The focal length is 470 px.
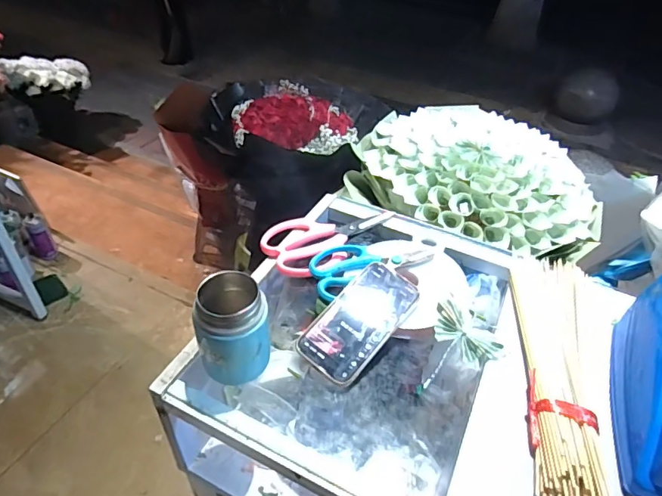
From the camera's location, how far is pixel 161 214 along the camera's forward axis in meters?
2.206

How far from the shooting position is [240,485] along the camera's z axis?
56.1cm

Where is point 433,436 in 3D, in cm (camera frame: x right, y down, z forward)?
(9.9, 18.2, 45.1)

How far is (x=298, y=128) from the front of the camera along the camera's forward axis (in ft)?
3.887

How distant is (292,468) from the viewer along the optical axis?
425 millimetres

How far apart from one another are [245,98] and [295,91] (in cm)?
15.0

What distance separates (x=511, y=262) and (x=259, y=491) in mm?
427

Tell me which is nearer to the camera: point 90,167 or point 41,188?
point 41,188

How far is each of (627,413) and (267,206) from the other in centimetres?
84.1

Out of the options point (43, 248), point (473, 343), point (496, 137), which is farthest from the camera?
point (43, 248)

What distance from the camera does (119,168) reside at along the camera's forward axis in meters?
2.667

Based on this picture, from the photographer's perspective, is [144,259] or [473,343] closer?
[473,343]

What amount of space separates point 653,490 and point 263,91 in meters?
1.269

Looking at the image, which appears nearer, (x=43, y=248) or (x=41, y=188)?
(x=43, y=248)

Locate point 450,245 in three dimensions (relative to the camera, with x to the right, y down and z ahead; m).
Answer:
(0.167, -0.004, 0.655)

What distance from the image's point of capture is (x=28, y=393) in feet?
4.167

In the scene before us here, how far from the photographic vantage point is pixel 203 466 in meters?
0.578

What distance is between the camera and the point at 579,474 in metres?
0.404

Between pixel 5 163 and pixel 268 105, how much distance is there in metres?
1.728

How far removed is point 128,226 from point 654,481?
2022 mm

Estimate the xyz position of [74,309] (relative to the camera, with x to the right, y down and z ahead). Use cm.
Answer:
(-81.6, 19.6, 148.8)

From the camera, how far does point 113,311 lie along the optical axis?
1.481 meters

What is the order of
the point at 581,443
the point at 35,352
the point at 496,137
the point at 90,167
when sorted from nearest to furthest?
the point at 581,443 < the point at 496,137 < the point at 35,352 < the point at 90,167
